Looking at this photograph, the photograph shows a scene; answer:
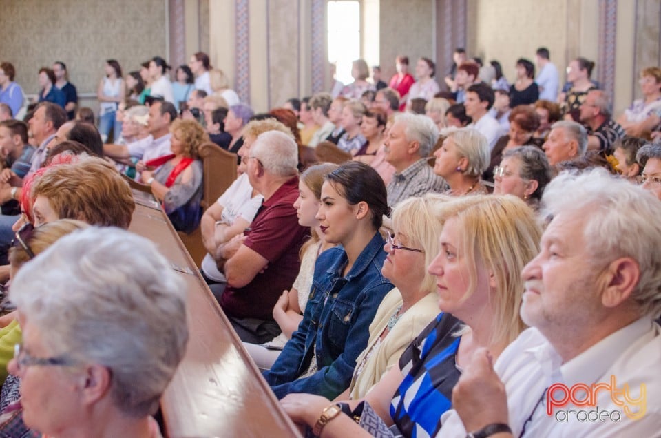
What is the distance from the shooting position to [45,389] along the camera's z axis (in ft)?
4.28

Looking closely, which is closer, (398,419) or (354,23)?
(398,419)

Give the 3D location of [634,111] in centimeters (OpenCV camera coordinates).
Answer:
(299, -106, 807)

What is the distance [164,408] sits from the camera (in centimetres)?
174

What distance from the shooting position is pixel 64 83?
533 inches

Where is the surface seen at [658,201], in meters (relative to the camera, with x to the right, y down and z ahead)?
(0.68, -0.04, 1.69)

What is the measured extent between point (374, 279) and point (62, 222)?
3.96 ft

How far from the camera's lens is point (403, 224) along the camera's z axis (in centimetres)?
263

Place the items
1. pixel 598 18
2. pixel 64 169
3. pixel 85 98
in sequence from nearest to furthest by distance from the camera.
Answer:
1. pixel 64 169
2. pixel 598 18
3. pixel 85 98

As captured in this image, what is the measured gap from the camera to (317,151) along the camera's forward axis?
6449 millimetres

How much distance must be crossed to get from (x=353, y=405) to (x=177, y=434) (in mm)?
715

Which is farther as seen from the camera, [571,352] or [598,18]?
[598,18]

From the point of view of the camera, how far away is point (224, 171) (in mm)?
5977

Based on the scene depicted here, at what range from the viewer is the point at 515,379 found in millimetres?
1753

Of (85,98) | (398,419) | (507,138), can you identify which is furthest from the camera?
(85,98)

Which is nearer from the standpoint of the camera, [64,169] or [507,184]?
[64,169]

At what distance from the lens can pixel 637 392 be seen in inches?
61.0

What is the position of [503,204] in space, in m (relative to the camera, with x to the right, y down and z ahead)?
(0.44, -0.04, 2.09)

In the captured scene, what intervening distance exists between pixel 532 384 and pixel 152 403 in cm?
80

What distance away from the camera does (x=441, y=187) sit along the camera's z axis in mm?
4906

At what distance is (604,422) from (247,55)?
27.4 feet

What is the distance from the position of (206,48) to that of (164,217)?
34.1 feet

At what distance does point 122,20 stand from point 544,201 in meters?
14.0
